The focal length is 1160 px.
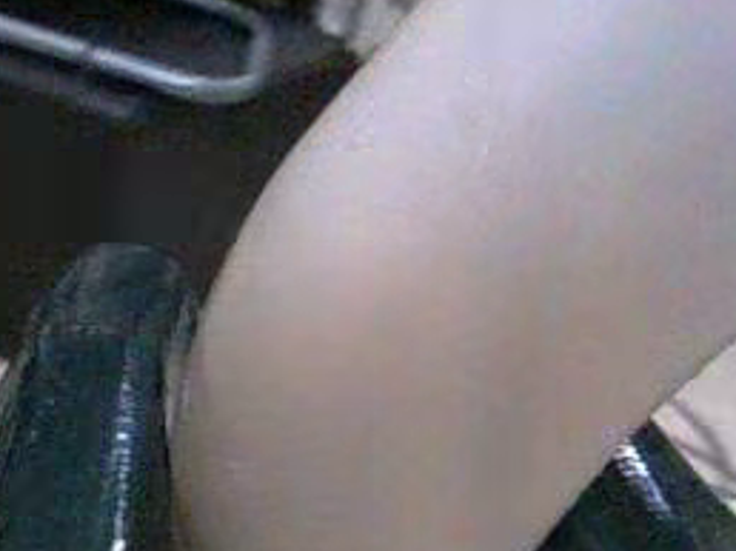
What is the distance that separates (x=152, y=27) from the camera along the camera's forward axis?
97.9 cm

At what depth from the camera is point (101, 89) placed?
0.896 m

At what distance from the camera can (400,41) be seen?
0.224 feet

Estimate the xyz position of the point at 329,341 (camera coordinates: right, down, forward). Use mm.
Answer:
(-2, 3, 61)

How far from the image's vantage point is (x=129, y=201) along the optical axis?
0.935 meters

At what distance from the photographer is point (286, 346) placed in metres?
0.063

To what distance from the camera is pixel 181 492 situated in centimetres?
6.7

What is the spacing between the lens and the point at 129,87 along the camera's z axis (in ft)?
2.978

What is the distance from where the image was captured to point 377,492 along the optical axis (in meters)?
0.063

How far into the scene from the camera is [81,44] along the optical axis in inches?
35.62
